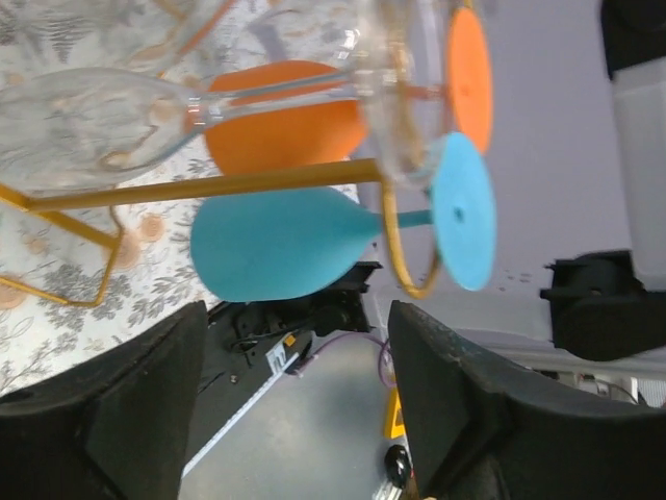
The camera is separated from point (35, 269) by 35.4 cm.
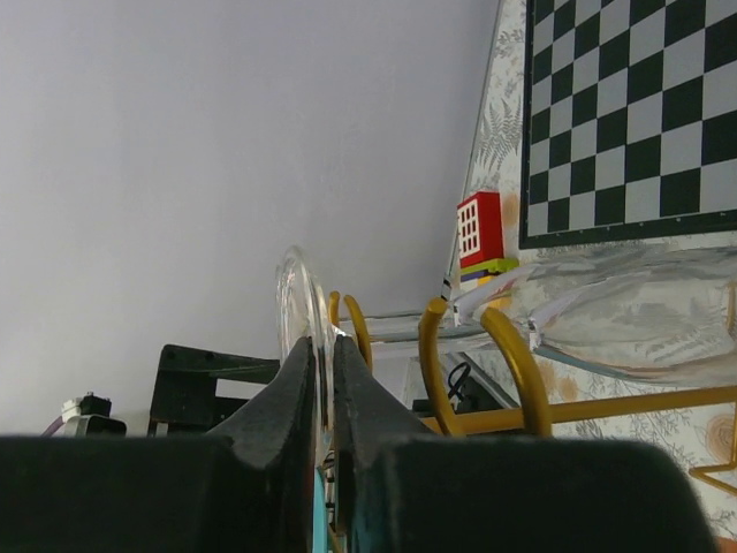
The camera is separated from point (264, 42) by 72.8 cm.
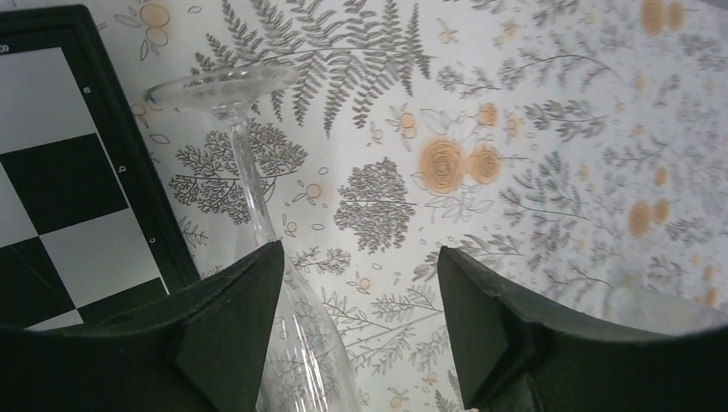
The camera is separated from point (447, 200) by 27.4 cm.
